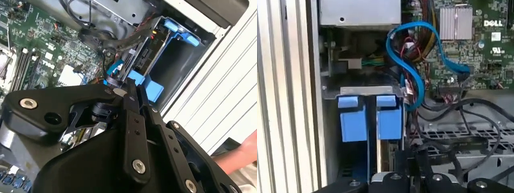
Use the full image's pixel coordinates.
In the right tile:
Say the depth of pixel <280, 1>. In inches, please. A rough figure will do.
Approximately 13 inches
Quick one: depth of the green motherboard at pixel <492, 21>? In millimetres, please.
Approximately 342 millimetres
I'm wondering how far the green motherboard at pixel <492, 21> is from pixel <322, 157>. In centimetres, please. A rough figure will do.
Approximately 28 centimetres
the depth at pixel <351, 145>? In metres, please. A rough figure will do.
Approximately 0.33 metres
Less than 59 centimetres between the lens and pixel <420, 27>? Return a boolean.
True
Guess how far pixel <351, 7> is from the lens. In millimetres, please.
Approximately 190 millimetres
